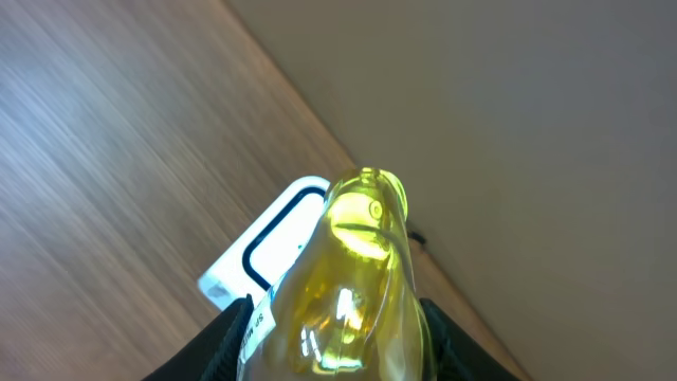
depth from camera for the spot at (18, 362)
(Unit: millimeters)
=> 227 mm.
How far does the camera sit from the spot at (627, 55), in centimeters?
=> 18.5 cm.
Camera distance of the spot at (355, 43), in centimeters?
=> 30.7 cm.
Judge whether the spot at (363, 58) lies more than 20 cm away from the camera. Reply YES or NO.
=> YES.
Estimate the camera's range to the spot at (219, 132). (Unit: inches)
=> 13.5 in.
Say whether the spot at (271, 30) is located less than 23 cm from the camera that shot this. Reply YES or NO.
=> NO.
